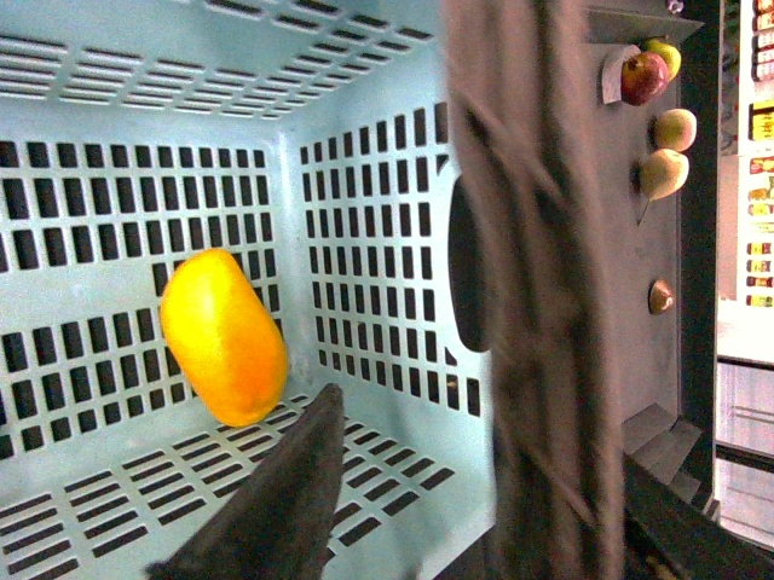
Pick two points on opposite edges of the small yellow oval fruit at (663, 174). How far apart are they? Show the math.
Physical size: about 7.5 cm
Edge pixels: (646, 159), (678, 187)
Size in the image = sqrt((678 - 646)^2 + (187 - 159)^2) = 43 px
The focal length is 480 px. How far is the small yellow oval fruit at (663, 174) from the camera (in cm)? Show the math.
Depth = focal length * physical size / size in the image = 480 * 7.5 / 43 = 83.7 cm
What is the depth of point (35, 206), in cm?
25.4
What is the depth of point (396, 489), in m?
0.271
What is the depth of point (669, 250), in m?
1.053
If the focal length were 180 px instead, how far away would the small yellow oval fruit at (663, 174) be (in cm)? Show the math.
Depth = focal length * physical size / size in the image = 180 * 7.5 / 43 = 31.4 cm
